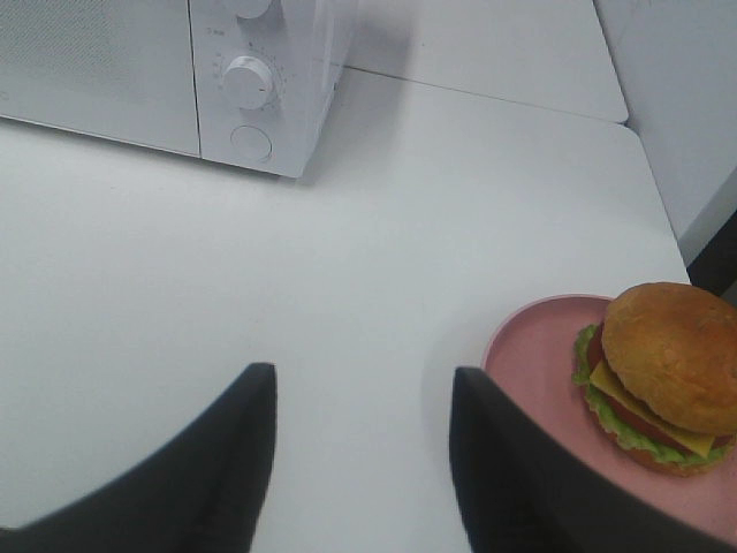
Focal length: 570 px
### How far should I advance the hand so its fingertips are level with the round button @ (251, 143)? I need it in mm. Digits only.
401

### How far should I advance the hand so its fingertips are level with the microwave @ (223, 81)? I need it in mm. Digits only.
357

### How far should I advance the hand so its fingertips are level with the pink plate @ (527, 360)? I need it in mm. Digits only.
267

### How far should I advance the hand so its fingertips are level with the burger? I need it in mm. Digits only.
210

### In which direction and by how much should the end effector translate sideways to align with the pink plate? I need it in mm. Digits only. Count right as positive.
+123

